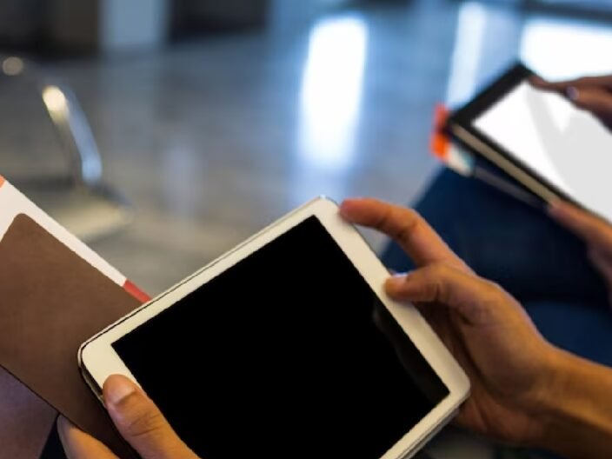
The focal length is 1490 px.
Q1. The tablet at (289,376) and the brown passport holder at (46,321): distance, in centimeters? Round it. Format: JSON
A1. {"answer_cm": 14}

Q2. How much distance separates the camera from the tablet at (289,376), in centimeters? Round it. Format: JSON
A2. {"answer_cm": 80}

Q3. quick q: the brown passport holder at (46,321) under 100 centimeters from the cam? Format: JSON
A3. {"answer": true}

